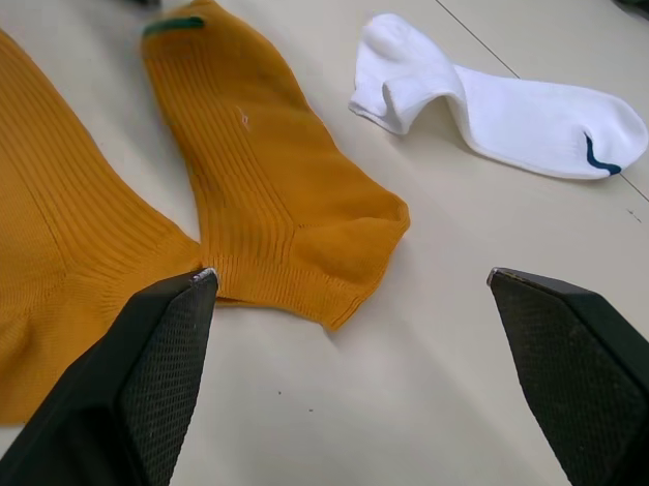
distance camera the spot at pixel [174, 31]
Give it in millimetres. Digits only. 222
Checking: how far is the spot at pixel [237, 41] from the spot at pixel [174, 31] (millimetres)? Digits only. 35
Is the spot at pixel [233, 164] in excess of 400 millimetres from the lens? No
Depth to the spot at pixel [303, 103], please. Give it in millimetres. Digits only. 231
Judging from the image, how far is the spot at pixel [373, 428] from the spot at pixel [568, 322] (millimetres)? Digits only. 110
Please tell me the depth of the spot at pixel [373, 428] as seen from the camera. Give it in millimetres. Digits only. 161
